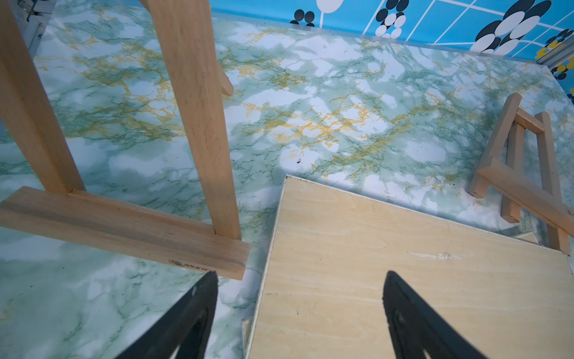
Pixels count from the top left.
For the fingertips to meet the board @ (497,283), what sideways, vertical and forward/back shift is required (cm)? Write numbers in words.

right: twenty-eight centimetres / down: seventeen centimetres / forward: twelve centimetres

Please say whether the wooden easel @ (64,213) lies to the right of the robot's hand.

no

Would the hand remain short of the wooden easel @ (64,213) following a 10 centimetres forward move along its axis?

no

